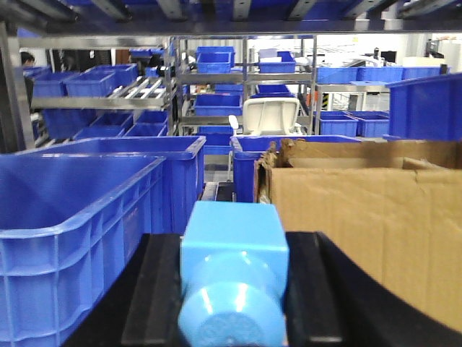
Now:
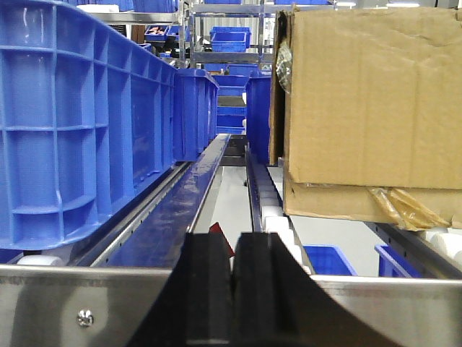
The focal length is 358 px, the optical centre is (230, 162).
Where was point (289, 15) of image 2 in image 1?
[267, 169]
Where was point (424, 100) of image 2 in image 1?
[391, 251]
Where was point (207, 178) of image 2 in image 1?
hidden
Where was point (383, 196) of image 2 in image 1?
hidden
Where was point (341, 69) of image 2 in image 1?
[315, 221]
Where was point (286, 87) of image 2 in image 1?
hidden
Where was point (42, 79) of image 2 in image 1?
[45, 293]
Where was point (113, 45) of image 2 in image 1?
[107, 211]
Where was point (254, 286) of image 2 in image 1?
on the gripper
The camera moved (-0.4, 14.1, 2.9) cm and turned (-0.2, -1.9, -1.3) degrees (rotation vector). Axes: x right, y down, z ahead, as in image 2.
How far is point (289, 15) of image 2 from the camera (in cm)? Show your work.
In image 1: (267, 169)
Lens distortion: small
Corrected for the turn = (267, 169) rotated by (0.2, 1.9, 1.3) degrees = (279, 169)
Parallax in y = 169 - 15 = 154 px
Pixels from centre = 169 - 162 = 7 px
Depth = (focal length * move down - pixels from centre * move ahead) / parallax = (358 * 14.1 - 7 * 2.9) / 154 = (5047.8 - 20.3) / 154 = 5027.5 / 154 = 32.6 cm
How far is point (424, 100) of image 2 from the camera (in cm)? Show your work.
In image 1: (391, 251)
Lens distortion: small
Corrected for the turn = (391, 251) rotated by (0.2, 1.9, 1.3) degrees = (403, 255)
Parallax in y = 255 - 100 = 155 px
Pixels from centre = 255 - 162 = 93 px
Depth = (focal length * move down - pixels from centre * move ahead) / parallax = (358 * 14.1 - 93 * 2.9) / 155 = (5047.8 - 269.7) / 155 = 4778.1 / 155 = 30.8 cm
